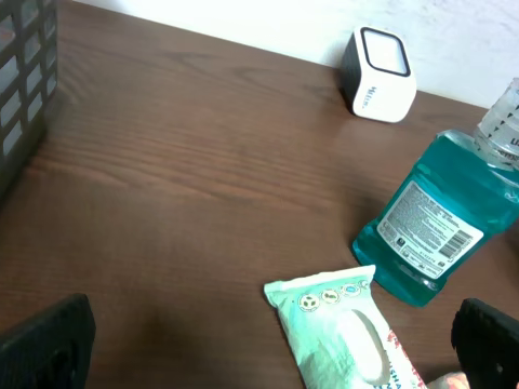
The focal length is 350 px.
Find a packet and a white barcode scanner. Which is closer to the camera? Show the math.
Packet: at (348, 351), depth ≈ 20.6 cm
White barcode scanner: at (377, 76), depth ≈ 45.6 cm
Comparison: 20.6 < 45.6
Closer: packet
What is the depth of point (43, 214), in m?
0.246
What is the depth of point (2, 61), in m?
0.184
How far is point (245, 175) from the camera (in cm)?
33.7
